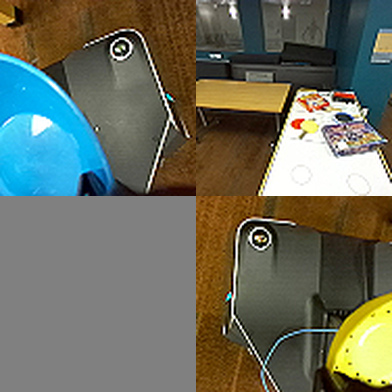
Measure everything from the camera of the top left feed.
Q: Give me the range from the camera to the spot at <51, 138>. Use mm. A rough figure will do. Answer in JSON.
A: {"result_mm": 163}
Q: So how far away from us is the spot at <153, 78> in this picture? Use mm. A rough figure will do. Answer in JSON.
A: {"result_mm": 457}
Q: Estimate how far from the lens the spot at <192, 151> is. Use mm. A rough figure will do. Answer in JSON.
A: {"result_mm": 712}
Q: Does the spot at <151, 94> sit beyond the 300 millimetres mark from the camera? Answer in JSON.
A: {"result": true}
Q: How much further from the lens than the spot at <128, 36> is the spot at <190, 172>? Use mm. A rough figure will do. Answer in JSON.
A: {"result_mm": 232}
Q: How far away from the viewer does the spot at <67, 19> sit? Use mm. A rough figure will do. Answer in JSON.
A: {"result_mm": 841}
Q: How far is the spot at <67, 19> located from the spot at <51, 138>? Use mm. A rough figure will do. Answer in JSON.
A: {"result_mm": 788}
